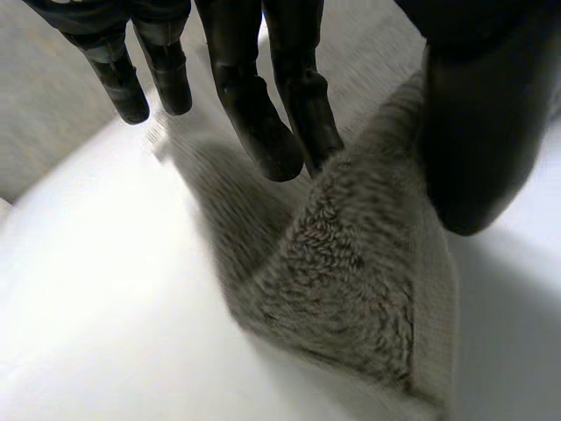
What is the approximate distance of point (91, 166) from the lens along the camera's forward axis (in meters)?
0.491

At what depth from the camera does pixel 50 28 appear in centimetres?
56.5

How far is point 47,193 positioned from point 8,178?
0.178 m

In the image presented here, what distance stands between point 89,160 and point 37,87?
196mm

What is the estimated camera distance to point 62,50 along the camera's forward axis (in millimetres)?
583

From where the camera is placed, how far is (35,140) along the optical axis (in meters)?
0.623

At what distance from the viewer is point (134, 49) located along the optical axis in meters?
0.623

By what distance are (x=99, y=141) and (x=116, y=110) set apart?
10.0 cm

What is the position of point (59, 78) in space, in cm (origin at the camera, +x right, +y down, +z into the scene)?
(-39.0, -23.7, 59.8)

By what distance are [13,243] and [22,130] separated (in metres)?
0.269

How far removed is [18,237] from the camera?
0.454 metres

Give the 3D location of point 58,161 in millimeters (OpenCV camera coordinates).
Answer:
(-425, -98, 649)

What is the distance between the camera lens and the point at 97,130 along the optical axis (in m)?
0.655

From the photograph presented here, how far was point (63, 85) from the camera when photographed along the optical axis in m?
0.605

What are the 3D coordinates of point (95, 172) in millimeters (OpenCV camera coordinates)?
(-247, -55, 456)

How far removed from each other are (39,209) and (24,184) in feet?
0.680

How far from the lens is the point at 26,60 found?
0.570 m
